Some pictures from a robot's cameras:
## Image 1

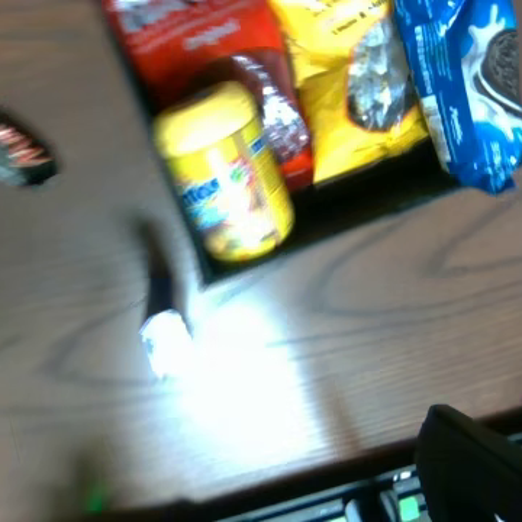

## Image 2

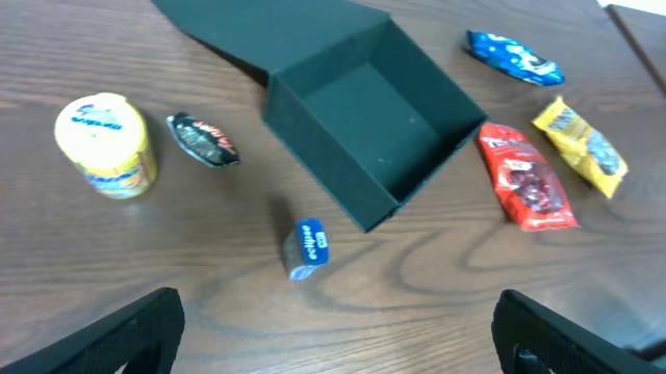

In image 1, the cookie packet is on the right.
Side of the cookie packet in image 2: right.
